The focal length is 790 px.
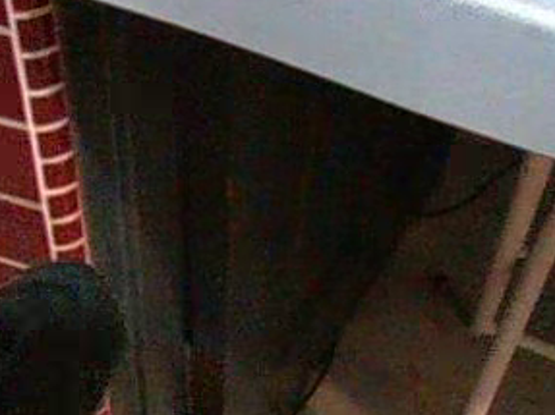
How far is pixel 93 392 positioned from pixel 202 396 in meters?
0.614

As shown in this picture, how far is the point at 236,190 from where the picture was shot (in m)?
0.527

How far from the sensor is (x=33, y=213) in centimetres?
40.4

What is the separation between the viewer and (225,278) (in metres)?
0.573

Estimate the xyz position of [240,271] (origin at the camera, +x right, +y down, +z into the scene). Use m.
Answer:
(-0.028, 0.048, 0.592)

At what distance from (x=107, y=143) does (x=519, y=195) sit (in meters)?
0.366

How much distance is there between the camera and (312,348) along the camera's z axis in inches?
35.86

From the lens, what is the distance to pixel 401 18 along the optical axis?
243 millimetres

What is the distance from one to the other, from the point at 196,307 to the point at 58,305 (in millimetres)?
521

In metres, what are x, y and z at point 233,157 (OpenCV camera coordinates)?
(-0.028, -0.031, 0.504)

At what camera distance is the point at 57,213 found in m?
0.403

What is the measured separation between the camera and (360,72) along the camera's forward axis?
25.7 centimetres

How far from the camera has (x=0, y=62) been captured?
0.352 metres

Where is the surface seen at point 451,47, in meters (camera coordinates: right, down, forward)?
(0.052, -0.048, 0.240)

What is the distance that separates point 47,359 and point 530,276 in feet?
2.221

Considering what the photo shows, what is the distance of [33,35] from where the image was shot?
13.57 inches
